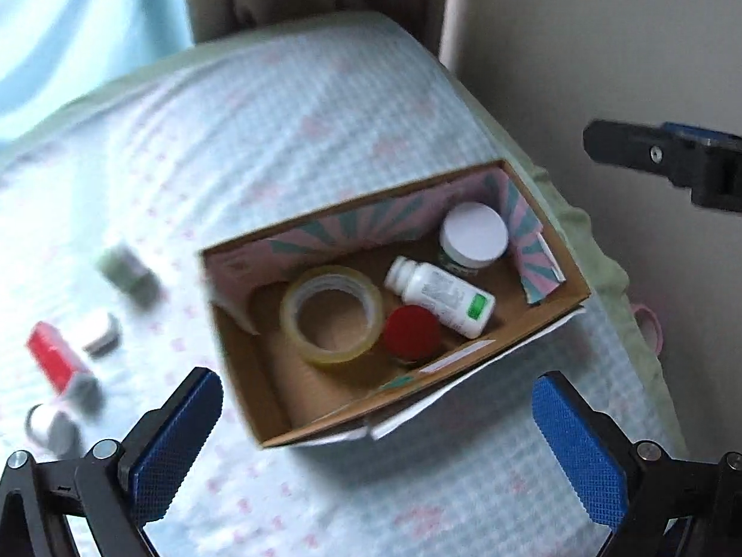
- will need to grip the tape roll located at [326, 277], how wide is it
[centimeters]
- Approximately 9.9 centimeters
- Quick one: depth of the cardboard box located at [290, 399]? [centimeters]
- Approximately 34.2 centimeters
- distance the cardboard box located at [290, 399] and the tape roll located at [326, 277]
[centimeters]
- Approximately 12.7 centimeters
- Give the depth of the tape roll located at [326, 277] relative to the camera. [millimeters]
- Approximately 367 millimeters
